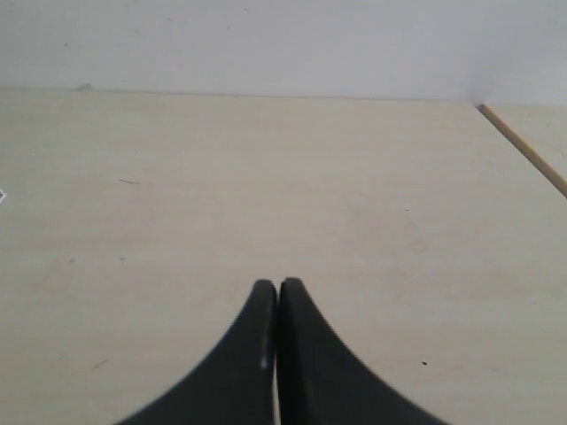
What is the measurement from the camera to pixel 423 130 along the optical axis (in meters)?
0.615

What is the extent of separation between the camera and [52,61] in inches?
24.85

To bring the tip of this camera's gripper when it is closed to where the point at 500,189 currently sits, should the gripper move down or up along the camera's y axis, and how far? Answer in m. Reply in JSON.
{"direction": "up", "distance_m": 0.037}

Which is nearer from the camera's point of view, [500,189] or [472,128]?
[500,189]

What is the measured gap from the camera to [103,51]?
24.67 inches

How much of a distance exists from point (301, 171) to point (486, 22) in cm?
37.1

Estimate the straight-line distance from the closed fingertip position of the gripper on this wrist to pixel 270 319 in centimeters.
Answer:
2.7

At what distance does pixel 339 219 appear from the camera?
437 mm

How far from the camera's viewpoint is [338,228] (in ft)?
1.390

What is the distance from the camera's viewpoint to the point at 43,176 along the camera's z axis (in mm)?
467

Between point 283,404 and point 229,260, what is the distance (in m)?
0.281

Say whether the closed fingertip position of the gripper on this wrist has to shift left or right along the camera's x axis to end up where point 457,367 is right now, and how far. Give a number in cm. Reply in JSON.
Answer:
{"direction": "right", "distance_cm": 12.3}

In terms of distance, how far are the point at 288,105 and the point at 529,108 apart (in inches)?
15.31

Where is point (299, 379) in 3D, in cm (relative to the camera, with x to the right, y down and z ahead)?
(0.3, 3.2, 7.5)

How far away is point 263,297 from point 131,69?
0.618 meters

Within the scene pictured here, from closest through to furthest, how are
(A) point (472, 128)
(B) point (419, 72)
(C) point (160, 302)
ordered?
(C) point (160, 302)
(A) point (472, 128)
(B) point (419, 72)

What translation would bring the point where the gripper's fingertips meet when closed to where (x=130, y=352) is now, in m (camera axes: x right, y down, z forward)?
(-0.104, 0.077, 0.183)

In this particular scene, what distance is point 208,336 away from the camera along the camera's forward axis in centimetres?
31.7

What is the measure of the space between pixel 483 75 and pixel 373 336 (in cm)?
52.5

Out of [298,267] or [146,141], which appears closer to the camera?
[298,267]

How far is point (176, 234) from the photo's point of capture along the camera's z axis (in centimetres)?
40.4

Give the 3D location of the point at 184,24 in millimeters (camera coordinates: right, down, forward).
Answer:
(-135, -236, 610)

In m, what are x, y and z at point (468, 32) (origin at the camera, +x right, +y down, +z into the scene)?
(0.271, -0.235, 0.641)

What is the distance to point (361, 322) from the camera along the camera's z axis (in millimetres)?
333

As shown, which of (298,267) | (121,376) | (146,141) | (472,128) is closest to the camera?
(121,376)

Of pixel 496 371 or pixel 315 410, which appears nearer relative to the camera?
pixel 315 410

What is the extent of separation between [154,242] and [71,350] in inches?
4.55
